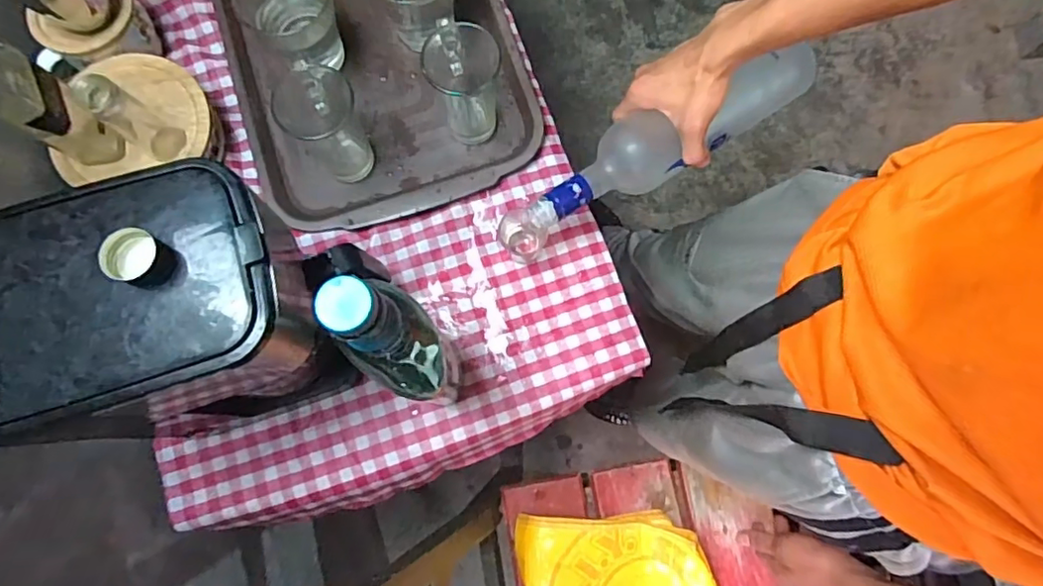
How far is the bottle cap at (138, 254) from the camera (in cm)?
32.2
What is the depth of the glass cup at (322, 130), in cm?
57.3
